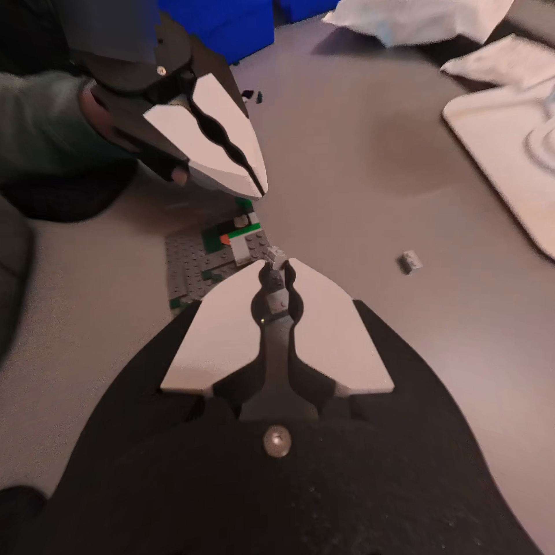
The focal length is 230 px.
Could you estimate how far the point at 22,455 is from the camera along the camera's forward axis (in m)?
0.167

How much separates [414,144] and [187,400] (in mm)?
309

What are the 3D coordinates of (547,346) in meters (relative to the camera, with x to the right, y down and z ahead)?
(0.175, 0.045, 0.151)

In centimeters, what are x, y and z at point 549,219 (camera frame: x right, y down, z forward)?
(21.7, -4.6, 18.5)

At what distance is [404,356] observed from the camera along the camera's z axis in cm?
7.2

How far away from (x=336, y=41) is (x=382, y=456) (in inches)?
21.31

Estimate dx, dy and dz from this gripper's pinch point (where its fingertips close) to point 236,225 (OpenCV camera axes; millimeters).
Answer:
(-41, -43, 85)

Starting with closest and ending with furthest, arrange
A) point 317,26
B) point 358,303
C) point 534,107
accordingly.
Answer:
point 358,303
point 534,107
point 317,26

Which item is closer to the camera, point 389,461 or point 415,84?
point 389,461

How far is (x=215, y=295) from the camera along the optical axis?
9.8 centimetres

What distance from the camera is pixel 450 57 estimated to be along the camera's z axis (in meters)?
0.309

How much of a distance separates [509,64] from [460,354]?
35.8cm

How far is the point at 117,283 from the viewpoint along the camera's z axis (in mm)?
226

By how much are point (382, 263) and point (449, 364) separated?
8.4 centimetres

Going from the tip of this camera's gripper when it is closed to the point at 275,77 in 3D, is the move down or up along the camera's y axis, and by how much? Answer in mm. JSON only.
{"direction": "up", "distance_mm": 301}

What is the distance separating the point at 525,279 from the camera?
172 mm

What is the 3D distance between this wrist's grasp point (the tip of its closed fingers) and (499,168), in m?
0.234

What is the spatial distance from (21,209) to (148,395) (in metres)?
0.374

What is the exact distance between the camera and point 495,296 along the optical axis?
16.9cm

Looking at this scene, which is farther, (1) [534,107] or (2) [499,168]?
(1) [534,107]

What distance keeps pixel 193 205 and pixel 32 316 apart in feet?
0.614

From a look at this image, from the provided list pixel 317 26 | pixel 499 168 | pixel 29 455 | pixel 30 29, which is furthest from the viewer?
pixel 30 29

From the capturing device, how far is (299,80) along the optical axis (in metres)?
0.343

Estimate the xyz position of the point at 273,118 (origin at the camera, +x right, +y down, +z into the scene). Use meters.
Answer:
(-0.005, -0.212, 0.311)

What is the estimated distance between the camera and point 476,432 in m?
0.137

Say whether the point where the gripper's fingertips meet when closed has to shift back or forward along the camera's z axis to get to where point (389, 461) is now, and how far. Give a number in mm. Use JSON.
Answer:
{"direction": "back", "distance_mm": 98}

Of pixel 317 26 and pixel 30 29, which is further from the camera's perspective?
pixel 30 29
